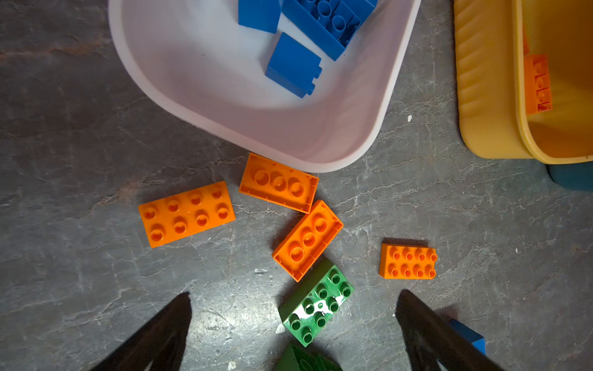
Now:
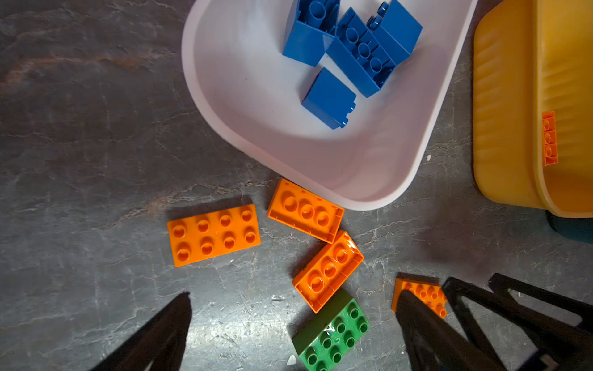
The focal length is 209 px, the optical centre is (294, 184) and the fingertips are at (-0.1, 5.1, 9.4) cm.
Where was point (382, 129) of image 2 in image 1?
[352, 91]
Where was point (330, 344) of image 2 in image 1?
[313, 310]
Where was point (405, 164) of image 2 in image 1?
[371, 118]
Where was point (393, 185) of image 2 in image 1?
[359, 142]
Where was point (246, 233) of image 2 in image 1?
[218, 210]
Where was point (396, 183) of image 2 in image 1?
[362, 138]
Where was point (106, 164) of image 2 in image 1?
[71, 154]
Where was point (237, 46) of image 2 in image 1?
[188, 21]
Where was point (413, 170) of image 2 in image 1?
[377, 122]
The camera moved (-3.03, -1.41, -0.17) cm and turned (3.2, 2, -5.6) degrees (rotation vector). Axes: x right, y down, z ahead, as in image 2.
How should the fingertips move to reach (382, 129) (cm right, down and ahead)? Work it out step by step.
In image 1: (352, 91)
Lens distortion: small
Corrected for the turn = (352, 91) rotated by (-3.2, -2, 5.6) degrees = (351, 111)
Shift in x = 351 - 382 = -31 px
Pixels from centre = 351 - 294 = 57 px
Depth = (focal length * move right - pixels from centre * move ahead) / shift = (209 * (-3.03) - 57 * (-0.17)) / (-31) = (-633.27 - (-9.69)) / (-31) = -623.58 / (-31) = 20.1 cm
Right of the camera ≈ 8.5 cm
Down from the camera ≈ -4.9 cm
Offset = (right, down, depth) - fingertips = (8.5, -4.9, 20.1) - (-0.1, 5.1, 9.4) = (8.6, -10.0, 10.7) cm
Would the fingertips close on that exact spot? no
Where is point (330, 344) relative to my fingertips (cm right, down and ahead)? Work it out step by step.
In image 1: (313, 310)
Lens distortion: small
Corrected for the turn = (313, 310) rotated by (-3.2, -2, 5.6) degrees = (293, 327)
Shift in x = 293 - 330 = -37 px
Pixels from centre = 293 - 294 = -1 px
Depth = (focal length * move right - pixels from centre * move ahead) / shift = (209 * (-3.03) - (-1) * (-0.17)) / (-37) = (-633.27 - 0.17) / (-37) = -633.44 / (-37) = 17.1 cm
Right of the camera ≈ 3.0 cm
Down from the camera ≈ 12.3 cm
Offset = (right, down, depth) - fingertips = (3.0, 12.3, 17.1) - (-0.1, 5.1, 9.4) = (3.1, 7.2, 7.7) cm
Would the fingertips close on that exact spot? no
